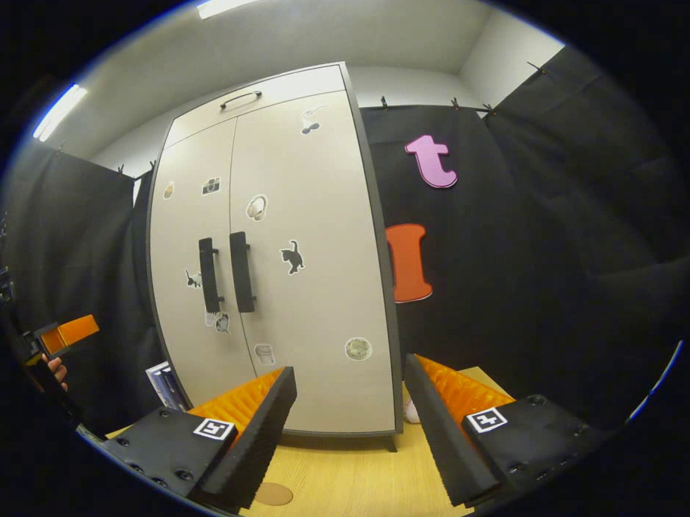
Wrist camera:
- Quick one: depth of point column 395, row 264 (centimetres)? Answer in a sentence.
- Point column 395, row 264 sits 86.2 centimetres from the camera.
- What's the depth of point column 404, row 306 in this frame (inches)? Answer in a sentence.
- In camera coordinates, point column 404, row 306 has a depth of 34.2 inches.
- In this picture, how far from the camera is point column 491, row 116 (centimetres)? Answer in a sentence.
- The depth of point column 491, row 116 is 81.4 centimetres.
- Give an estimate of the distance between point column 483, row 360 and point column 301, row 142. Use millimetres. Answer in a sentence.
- Measured point to point, point column 483, row 360 and point column 301, row 142 are 1116 millimetres apart.
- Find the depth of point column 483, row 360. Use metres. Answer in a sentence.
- Measured from the camera, point column 483, row 360 is 0.824 metres away.
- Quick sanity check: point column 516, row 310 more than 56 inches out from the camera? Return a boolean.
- false
